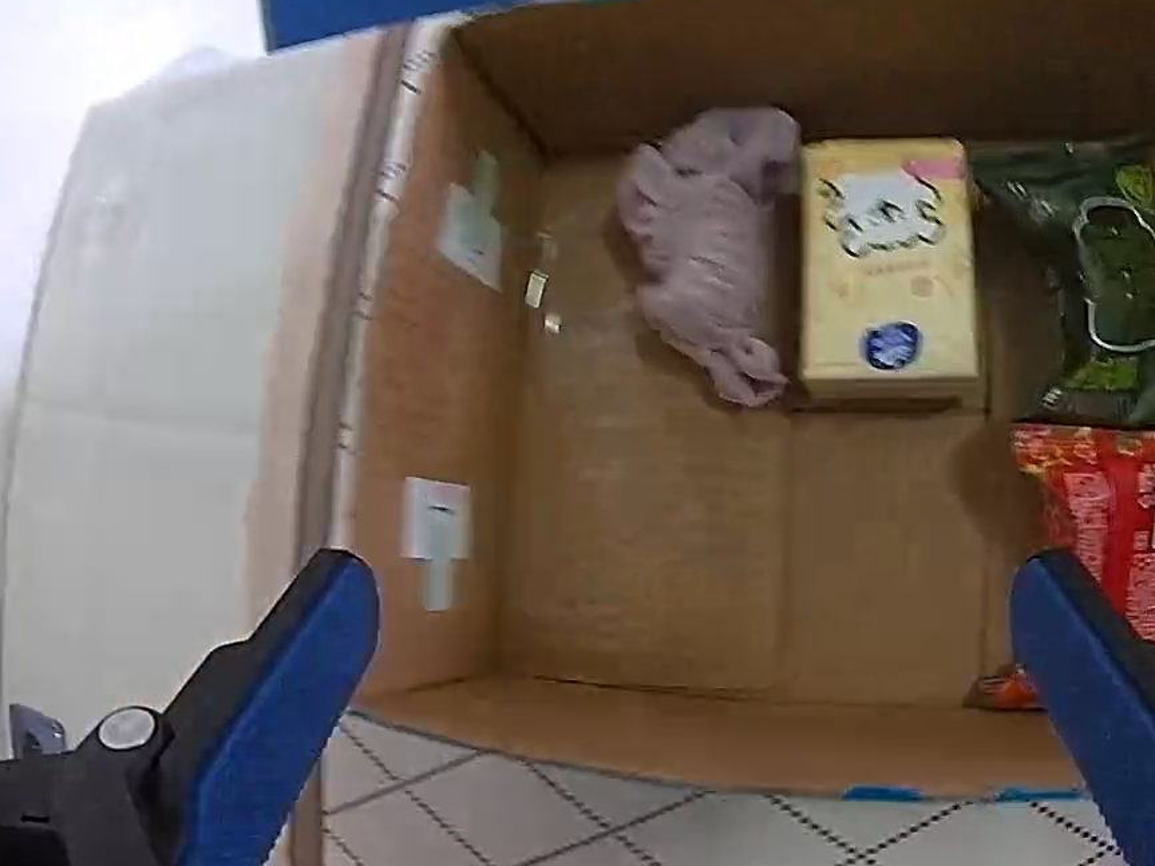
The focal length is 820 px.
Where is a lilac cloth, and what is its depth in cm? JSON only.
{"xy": [695, 198], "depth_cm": 31.1}
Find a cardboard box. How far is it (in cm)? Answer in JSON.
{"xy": [680, 584], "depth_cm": 31.6}
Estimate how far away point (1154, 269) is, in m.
0.264
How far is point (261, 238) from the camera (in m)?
0.427
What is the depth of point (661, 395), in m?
0.340
